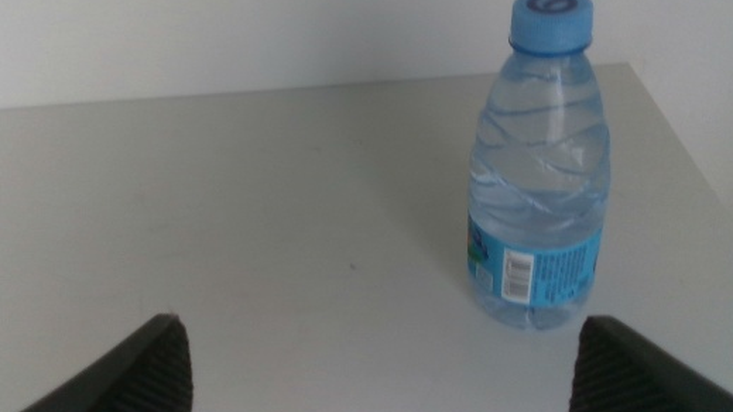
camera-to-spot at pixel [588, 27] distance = 25.4 centimetres.
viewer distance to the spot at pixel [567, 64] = 25.9 centimetres.
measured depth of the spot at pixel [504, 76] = 27.6 centimetres.
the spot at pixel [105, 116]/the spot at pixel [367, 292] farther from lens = The spot at pixel [105, 116].
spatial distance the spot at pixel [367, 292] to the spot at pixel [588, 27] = 19.0 centimetres.
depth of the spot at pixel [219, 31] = 51.8 centimetres.
